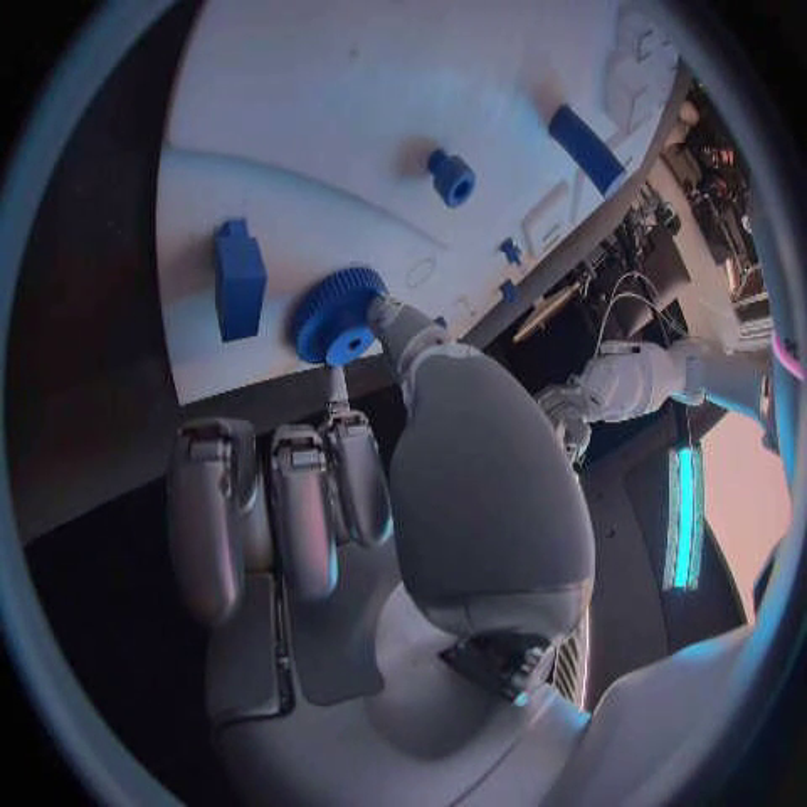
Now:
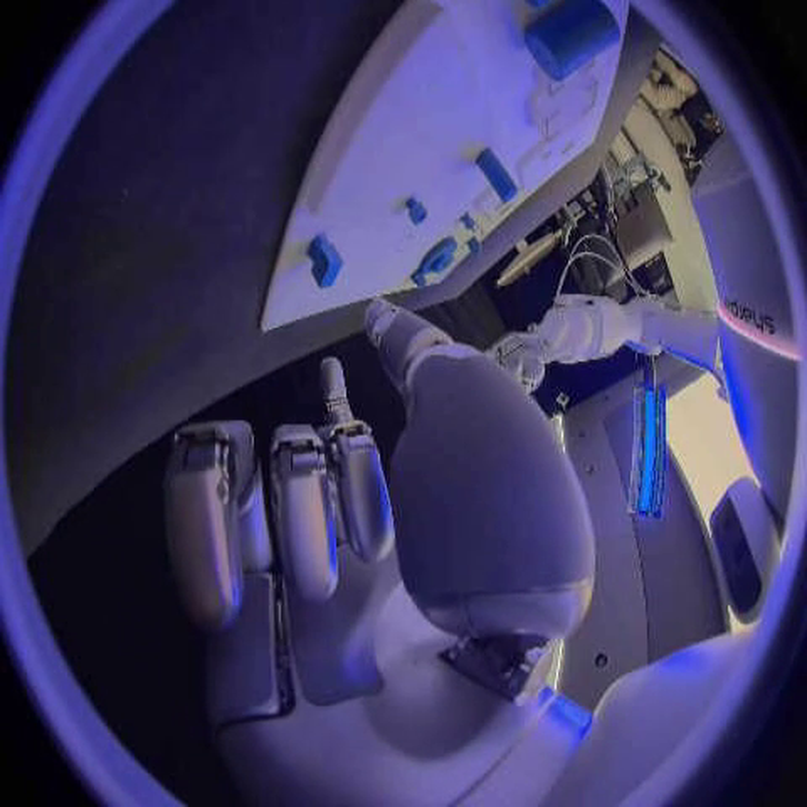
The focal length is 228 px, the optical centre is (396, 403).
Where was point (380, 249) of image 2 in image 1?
[394, 272]
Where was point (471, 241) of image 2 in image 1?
[505, 285]
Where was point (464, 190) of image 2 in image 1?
[520, 193]
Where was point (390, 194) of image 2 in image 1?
[416, 138]
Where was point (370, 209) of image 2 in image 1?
[374, 161]
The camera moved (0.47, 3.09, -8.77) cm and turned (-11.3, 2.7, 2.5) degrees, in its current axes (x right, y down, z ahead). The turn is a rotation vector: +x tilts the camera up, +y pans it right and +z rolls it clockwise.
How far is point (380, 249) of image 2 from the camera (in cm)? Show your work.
In image 1: (394, 272)
Lens distortion: too large to triangulate
Depth ~ 20.7 cm
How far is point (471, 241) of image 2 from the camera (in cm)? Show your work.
In image 1: (505, 285)
Lens distortion: too large to triangulate
Depth ~ 33.1 cm
